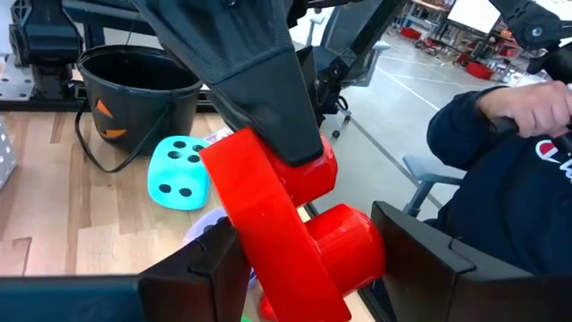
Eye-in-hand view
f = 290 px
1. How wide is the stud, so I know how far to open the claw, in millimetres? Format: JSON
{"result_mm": 19}
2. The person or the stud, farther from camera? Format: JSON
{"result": "person"}
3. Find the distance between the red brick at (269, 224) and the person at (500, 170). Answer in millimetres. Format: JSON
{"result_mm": 609}
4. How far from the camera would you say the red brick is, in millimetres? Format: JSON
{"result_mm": 82}
